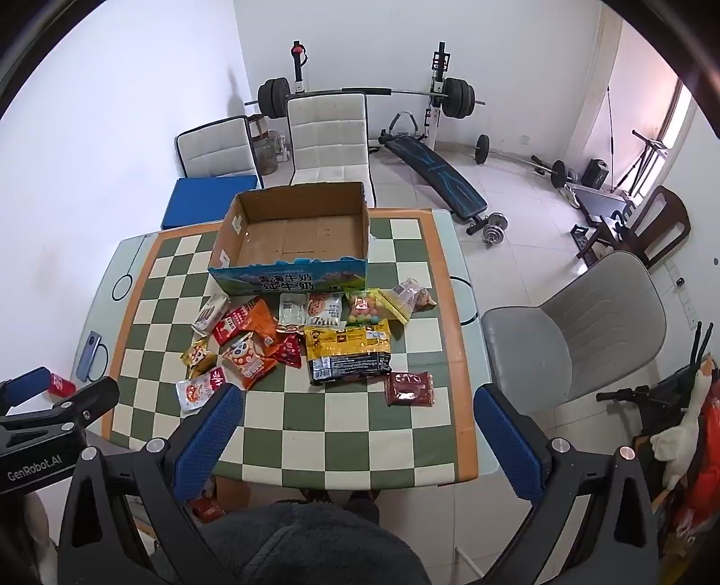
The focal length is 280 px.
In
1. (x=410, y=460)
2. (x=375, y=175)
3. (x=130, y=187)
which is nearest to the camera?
(x=410, y=460)

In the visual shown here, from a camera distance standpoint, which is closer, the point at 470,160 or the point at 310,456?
the point at 310,456

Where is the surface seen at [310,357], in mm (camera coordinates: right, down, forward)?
(-78, 89, 512)

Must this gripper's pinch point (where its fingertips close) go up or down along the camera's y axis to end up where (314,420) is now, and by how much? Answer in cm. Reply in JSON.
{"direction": "down", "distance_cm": 16.0}

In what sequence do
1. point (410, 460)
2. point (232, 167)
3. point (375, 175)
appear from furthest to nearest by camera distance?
point (375, 175)
point (232, 167)
point (410, 460)

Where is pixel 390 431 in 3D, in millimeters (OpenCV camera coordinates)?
(66, 214, 455)

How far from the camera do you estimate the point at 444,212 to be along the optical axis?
691mm

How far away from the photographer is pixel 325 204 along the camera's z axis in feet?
2.121

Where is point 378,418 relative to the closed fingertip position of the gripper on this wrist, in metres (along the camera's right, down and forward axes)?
(0.045, 0.156, 0.338)

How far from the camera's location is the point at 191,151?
1010 mm

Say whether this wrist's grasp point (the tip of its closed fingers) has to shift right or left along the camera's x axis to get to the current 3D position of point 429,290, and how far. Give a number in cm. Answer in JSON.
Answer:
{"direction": "right", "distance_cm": 16.1}

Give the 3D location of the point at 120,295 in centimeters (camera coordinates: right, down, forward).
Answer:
(-69.3, -4.1, 62.5)

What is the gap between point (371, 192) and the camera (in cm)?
119.8

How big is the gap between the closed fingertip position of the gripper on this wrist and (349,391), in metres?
0.381

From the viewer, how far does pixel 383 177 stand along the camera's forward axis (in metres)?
1.820

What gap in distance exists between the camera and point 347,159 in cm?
126.4

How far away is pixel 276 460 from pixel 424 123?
223.6 cm

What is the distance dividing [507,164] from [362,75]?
4.706ft

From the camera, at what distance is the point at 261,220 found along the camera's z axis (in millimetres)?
686

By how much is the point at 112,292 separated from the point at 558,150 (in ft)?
10.757

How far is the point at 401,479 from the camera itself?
1.369ft

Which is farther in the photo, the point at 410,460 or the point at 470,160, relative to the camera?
the point at 470,160

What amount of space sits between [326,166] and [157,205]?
33.30 inches

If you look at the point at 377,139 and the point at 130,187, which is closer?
the point at 130,187

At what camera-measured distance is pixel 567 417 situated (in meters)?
1.016

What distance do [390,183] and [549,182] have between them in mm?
1571

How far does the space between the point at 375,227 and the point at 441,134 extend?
186.9 cm
